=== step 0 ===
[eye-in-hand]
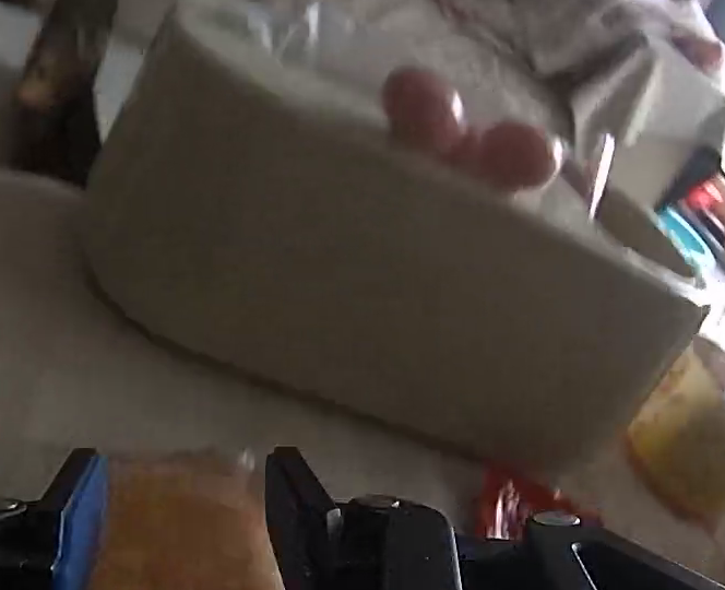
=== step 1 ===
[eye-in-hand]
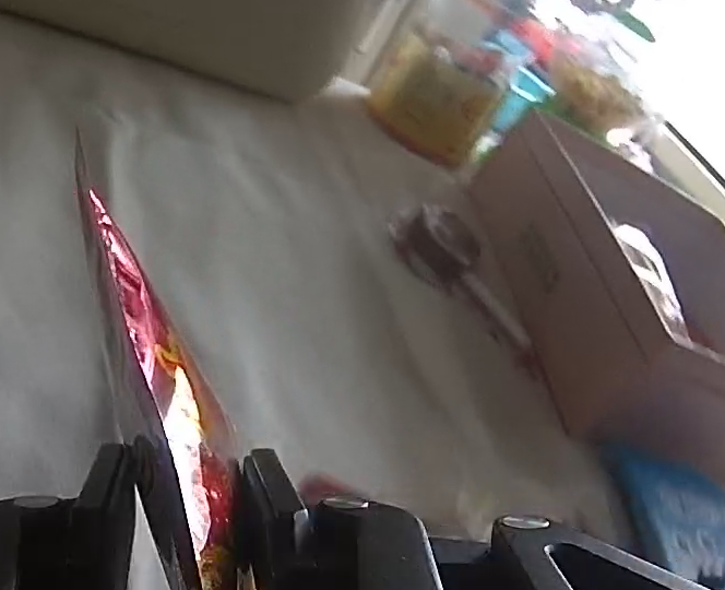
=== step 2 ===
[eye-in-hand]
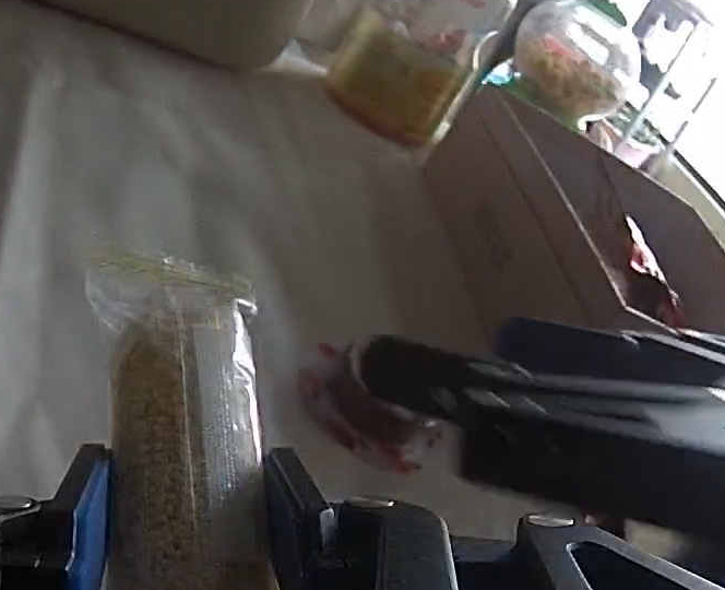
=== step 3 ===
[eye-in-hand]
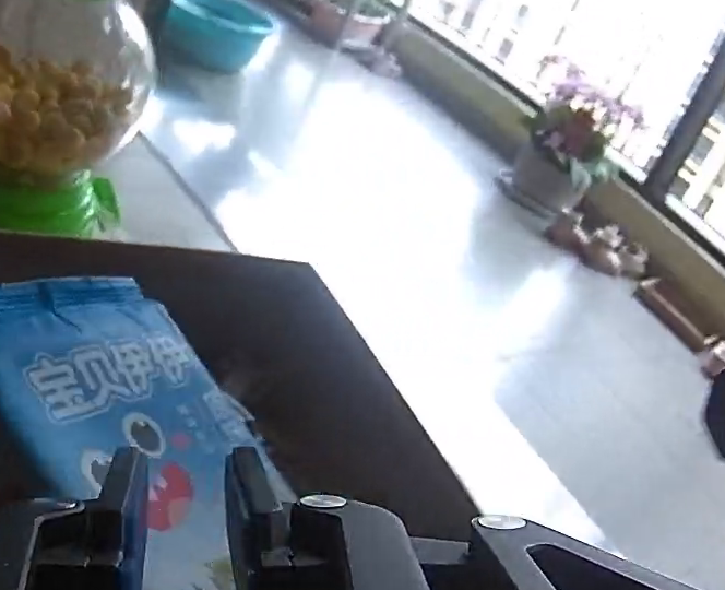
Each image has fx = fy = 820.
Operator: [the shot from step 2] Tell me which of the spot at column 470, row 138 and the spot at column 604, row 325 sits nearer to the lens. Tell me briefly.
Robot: I'd say the spot at column 604, row 325.
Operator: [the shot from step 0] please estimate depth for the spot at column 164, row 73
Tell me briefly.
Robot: The spot at column 164, row 73 sits about 23.3 centimeters away.
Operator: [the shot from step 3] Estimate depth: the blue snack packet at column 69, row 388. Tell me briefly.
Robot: Approximately 18.7 centimeters.
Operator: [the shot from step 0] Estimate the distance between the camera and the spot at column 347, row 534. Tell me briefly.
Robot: Somewhere near 10.3 centimeters.
